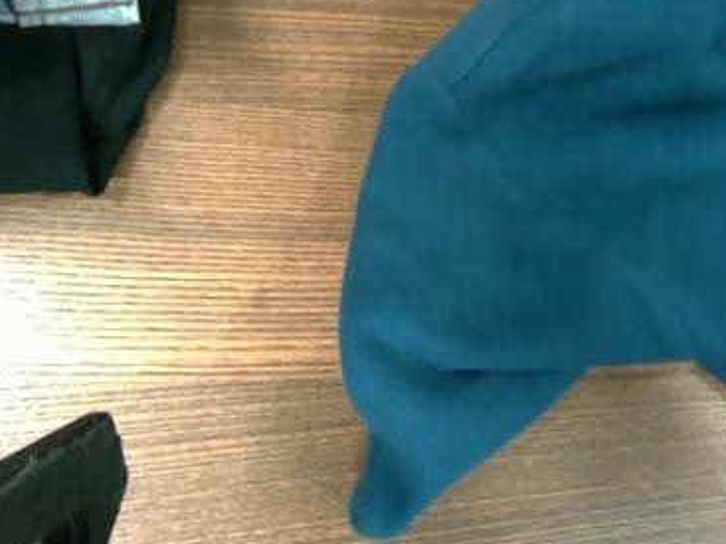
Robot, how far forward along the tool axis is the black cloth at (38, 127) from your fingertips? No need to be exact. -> About 0.12 meters
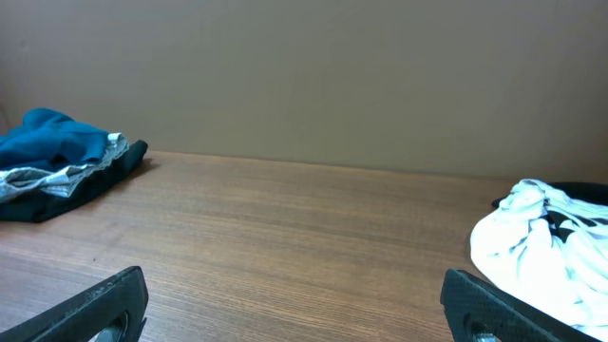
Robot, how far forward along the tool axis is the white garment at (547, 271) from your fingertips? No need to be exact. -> About 0.19 meters
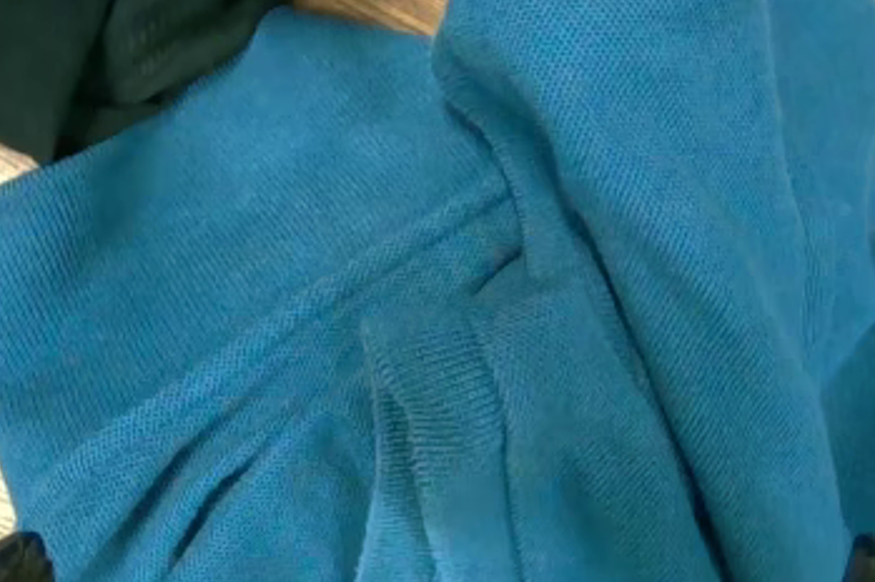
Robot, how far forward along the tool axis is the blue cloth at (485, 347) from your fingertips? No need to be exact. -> About 0.06 meters
